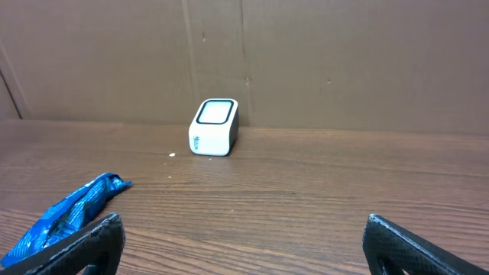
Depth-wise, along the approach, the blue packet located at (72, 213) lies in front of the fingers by 19 cm.
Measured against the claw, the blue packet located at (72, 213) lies left.
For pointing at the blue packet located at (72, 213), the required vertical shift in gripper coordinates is down.
